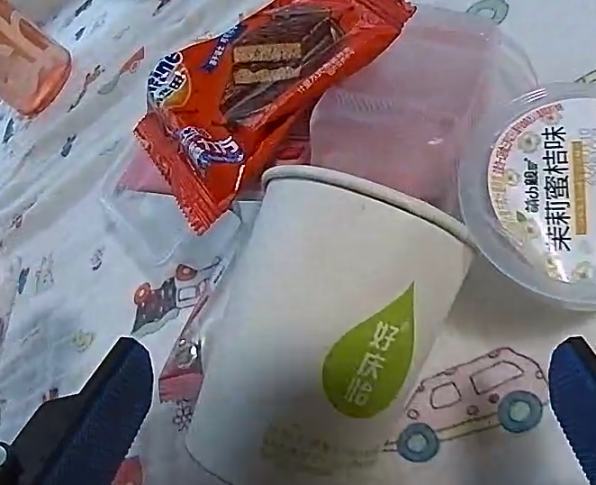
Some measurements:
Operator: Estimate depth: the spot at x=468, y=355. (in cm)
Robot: 16.4 centimetres
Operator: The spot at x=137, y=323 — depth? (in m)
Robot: 0.258 metres
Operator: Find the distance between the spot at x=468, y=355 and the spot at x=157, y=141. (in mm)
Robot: 137 millimetres
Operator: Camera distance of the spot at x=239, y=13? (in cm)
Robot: 33.4 centimetres
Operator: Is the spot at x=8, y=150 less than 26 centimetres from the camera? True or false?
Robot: false
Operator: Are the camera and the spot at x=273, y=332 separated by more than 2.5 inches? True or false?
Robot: true
